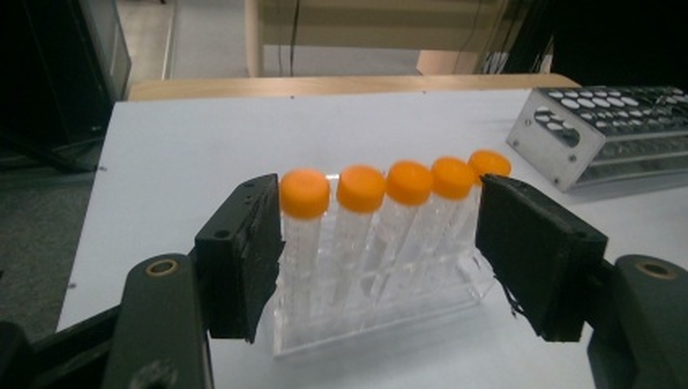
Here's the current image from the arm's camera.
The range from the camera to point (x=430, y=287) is 22.8cm.
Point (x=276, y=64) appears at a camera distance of 162.0cm.
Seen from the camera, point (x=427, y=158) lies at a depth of 39.1cm.
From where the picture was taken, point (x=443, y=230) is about 18.7cm away.
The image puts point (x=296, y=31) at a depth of 147.5cm.
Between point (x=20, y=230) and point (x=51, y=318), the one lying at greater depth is point (x=20, y=230).
